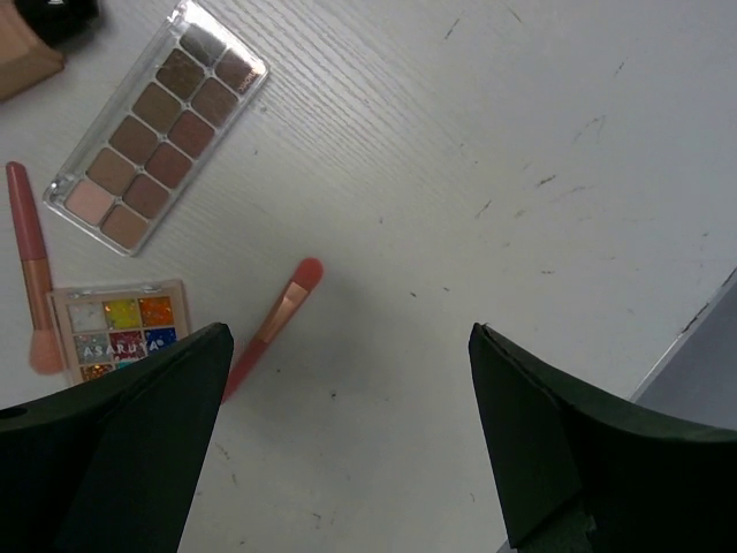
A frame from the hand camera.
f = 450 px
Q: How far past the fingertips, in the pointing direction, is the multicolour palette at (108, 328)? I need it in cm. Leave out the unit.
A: 6.2
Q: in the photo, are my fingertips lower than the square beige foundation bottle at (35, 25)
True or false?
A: true
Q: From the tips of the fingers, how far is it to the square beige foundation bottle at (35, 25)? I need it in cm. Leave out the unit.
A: 20.1
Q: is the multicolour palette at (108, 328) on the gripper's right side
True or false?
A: false
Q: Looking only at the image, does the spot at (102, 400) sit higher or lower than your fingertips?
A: lower
